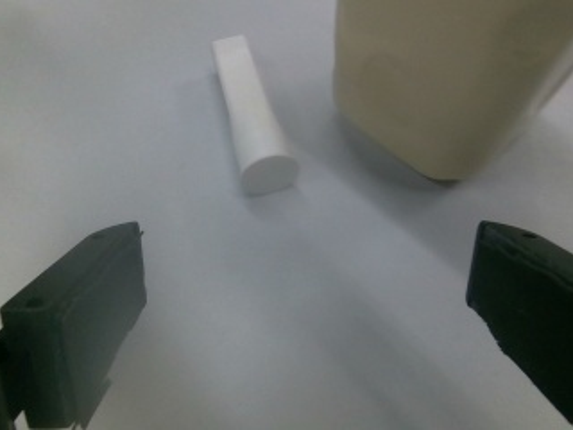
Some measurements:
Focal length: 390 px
[request] how far away is the point at (138, 49) from the camera in this shot
[reply] 9.2 inches, roughly.
[request] Which is nearer to the camera, would you say: the point at (487, 135) or the point at (305, 149)?
[reply] The point at (487, 135) is the nearer one.
[request] Does the camera see the point at (348, 255) at a greater distance than the point at (419, 22)? Write 1 for yes and 0 for no.
[reply] 1
